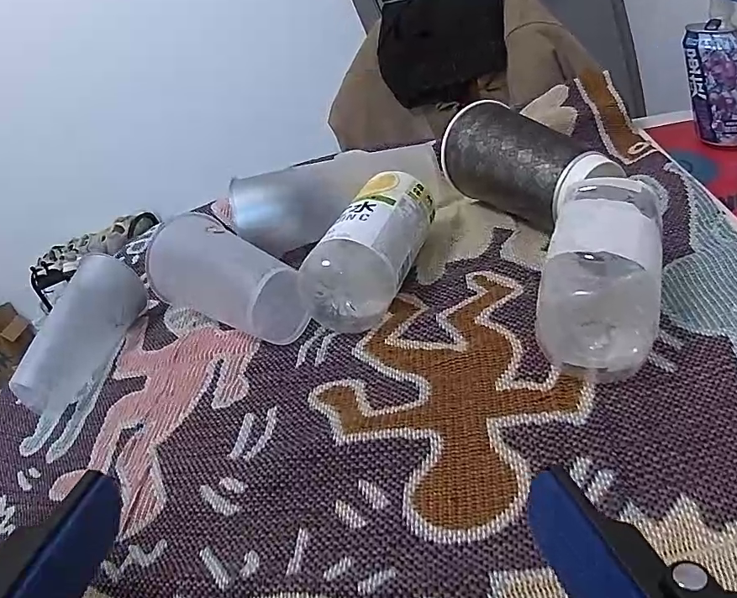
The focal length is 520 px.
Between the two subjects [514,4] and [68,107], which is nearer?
[514,4]

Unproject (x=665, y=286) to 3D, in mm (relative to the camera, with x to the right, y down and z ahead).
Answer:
(181, -9, 277)

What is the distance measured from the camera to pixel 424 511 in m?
0.219

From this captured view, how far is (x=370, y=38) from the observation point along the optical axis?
102.0 cm

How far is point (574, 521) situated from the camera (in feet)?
0.298

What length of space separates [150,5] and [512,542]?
6.260 feet

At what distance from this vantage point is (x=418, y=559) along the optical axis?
7.86 inches

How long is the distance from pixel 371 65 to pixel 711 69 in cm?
77.4

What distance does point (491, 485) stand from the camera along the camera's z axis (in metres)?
0.219

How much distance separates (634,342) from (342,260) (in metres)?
0.185

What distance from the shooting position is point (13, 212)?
6.363 feet

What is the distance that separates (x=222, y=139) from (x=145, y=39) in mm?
487

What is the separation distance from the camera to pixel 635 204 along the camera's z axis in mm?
249

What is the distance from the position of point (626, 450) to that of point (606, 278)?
0.258ft

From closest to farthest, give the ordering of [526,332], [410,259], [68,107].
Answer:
[526,332] → [410,259] → [68,107]

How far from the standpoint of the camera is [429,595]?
182 mm

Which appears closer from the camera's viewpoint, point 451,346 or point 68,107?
point 451,346

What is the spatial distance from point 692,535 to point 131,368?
1.393ft

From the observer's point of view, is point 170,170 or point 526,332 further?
point 170,170

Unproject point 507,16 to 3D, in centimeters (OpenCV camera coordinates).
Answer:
(25.5, -50.1, 79.7)

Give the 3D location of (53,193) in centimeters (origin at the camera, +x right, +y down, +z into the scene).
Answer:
(-134.1, -47.2, 189.3)

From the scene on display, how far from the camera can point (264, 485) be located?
0.257m

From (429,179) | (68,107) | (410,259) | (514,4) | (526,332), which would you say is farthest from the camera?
(68,107)
